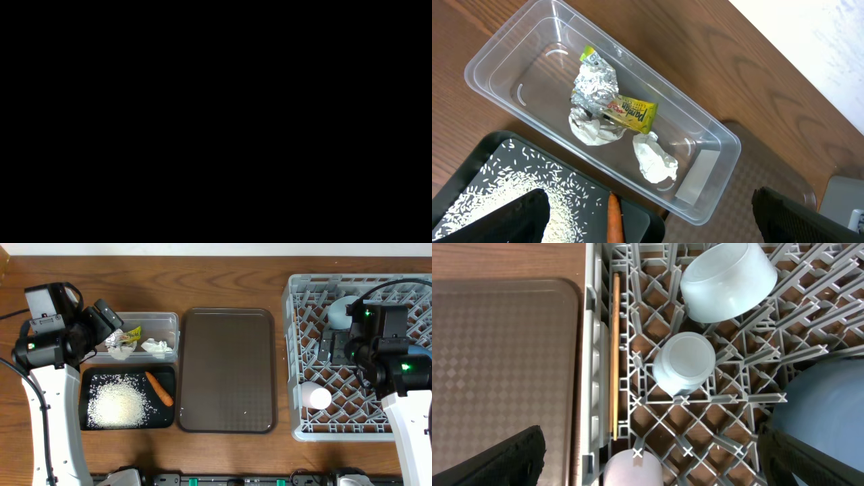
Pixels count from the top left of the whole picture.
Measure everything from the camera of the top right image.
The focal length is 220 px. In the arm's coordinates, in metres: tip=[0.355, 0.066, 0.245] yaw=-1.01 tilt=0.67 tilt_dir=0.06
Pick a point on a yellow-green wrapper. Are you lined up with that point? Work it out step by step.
Yellow-green wrapper: at (631, 113)
Going straight down, the gripper lands at: (591, 164)
Error right in the picture ~ 0.054 m
Error up in the picture ~ 0.073 m
Picture right, in the arm's axes = (cos(yaw), sin(yaw)) = (cos(-1.01), sin(-1.01)) = (0.532, -0.847)
Picture up, in the arm's axes = (-sin(yaw), cos(yaw)) = (0.847, 0.532)
Move = error right * picture right + error up * picture up = 0.054 * (0.532, -0.847) + 0.073 * (0.847, 0.532) = (0.091, -0.007) m
New position = tip + move = (0.355, 0.066) + (0.091, -0.007) = (0.446, 0.059) m
Length of the move = sqrt(0.091**2 + (-0.007)**2) = 0.091 m
Lined up (within 0.02 m)? 0.091 >= 0.02, so no
